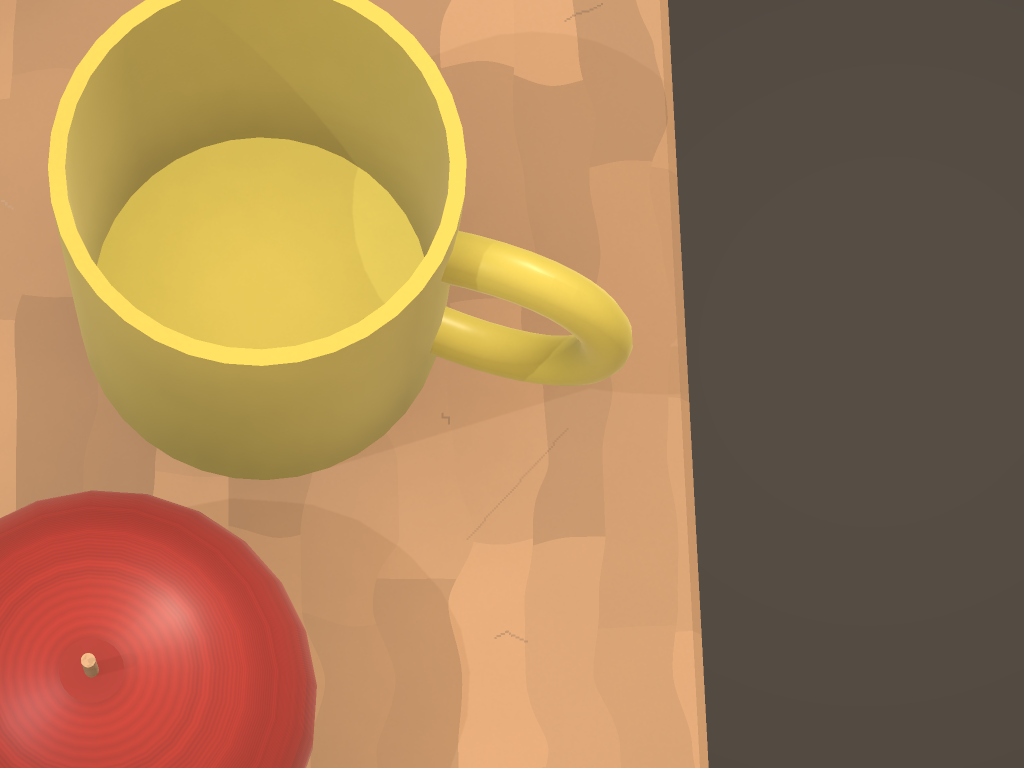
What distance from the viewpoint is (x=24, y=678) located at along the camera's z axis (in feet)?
1.877

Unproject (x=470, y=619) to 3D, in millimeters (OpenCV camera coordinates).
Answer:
(-8, 47, 653)

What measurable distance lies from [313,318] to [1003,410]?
77.1 centimetres

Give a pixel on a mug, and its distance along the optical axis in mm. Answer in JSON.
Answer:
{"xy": [287, 235], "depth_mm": 667}

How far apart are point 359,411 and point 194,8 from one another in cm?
8.4

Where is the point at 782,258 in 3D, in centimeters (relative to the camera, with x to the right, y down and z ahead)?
(11.6, -5.4, 140.3)

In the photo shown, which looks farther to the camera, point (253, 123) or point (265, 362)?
point (253, 123)

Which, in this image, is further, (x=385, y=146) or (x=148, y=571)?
(x=385, y=146)

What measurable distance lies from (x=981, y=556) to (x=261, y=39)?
2.650ft

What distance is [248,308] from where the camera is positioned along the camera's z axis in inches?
26.06

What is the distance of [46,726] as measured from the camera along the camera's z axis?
0.570 m

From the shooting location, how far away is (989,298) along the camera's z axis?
1.404 meters

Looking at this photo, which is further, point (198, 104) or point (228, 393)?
point (198, 104)

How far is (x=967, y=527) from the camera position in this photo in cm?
137.8

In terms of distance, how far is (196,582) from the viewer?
584 millimetres

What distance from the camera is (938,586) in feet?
4.496

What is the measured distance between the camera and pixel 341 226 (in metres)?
0.668

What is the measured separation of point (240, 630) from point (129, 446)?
0.277ft
